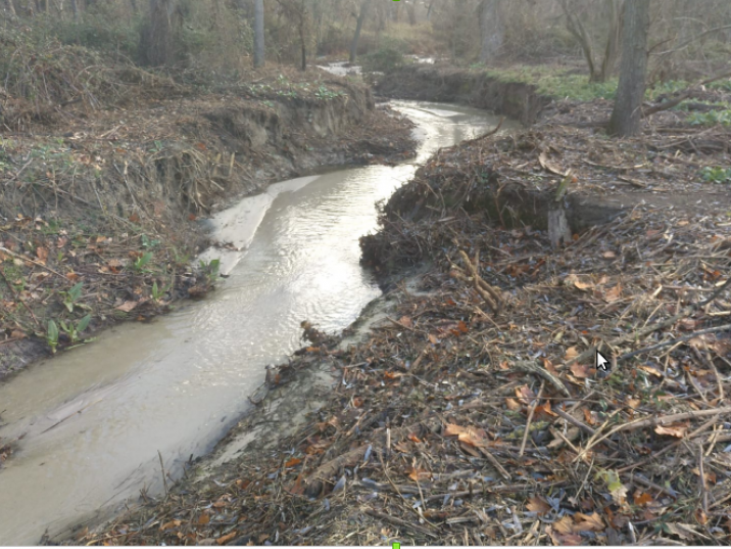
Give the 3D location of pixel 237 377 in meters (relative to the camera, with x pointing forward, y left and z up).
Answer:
(5.67, 1.26, -1.02)

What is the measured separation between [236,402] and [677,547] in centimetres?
388

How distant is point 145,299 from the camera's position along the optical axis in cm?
695

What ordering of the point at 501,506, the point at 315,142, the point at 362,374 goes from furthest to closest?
the point at 315,142 > the point at 362,374 > the point at 501,506

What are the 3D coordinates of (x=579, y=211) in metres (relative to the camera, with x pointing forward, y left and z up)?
(5.99, -2.31, 0.68)

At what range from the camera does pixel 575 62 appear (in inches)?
907

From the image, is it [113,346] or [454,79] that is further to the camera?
[454,79]

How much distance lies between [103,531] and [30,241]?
4321 mm

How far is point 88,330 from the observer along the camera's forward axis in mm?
6468

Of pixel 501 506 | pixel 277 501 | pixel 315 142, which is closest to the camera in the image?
pixel 501 506

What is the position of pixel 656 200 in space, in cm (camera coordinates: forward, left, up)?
(575, -304, 77)

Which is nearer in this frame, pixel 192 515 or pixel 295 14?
pixel 192 515

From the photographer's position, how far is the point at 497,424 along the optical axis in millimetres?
3306

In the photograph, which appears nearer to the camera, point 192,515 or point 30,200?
point 192,515

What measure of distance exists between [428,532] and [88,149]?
307 inches

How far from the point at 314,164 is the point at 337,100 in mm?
2543

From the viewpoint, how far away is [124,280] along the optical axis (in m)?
7.15

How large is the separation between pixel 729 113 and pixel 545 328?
693 centimetres

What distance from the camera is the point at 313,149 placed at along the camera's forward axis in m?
13.9

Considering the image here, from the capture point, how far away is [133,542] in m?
3.49

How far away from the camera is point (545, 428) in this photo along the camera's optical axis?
10.4 ft

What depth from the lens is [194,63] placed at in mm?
13282

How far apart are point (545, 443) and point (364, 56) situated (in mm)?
30205
